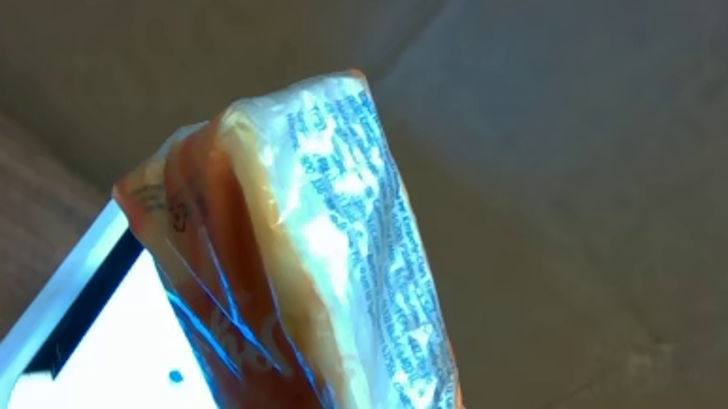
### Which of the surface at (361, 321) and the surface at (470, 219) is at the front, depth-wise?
The surface at (361, 321).

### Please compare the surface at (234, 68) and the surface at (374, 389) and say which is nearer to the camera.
The surface at (374, 389).

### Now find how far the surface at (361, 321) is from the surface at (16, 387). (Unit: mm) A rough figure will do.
92mm.

